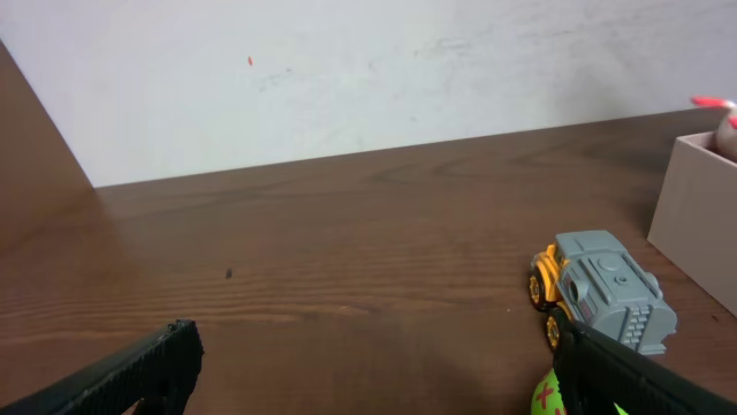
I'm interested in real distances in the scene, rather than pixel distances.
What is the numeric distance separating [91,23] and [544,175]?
64.0cm

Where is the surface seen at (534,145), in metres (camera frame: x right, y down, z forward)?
(0.235, -0.090, 0.538)

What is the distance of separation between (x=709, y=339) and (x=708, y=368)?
0.083 ft

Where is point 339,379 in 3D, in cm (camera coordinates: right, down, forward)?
(-2.4, 12.5, 27.1)

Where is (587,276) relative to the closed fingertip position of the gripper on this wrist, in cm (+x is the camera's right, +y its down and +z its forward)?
(13.6, 0.9, 13.7)

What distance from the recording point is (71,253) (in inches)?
19.02

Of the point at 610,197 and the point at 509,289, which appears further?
the point at 610,197

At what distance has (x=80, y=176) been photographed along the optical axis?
24.86 inches

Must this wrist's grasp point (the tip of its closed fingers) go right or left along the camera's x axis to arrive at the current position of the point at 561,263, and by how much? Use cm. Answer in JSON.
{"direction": "right", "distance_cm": 13.3}

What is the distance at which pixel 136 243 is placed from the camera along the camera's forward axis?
47.7 centimetres

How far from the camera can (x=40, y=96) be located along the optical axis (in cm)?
56.5

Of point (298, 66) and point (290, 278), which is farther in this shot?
point (298, 66)

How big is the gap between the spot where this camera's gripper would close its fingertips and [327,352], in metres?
0.216

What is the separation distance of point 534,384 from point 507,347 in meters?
0.032

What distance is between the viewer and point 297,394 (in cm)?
26.6

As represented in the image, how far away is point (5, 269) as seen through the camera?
47.5 cm

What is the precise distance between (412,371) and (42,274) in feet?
1.533

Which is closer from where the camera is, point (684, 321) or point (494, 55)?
point (684, 321)

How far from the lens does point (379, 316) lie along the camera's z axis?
1.039ft

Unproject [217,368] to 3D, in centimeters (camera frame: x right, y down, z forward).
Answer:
(-12.3, 12.7, 29.6)

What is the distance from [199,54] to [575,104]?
556 mm

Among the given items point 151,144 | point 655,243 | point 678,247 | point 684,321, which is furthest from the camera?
point 151,144

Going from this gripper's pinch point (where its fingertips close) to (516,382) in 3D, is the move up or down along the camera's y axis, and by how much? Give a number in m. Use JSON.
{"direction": "down", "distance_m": 0.083}

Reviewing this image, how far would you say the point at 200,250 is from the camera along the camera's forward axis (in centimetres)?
44.2

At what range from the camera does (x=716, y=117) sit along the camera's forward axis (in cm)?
53.0

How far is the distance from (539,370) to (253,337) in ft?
0.736

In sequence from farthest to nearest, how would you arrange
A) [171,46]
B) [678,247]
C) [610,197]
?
[171,46]
[610,197]
[678,247]
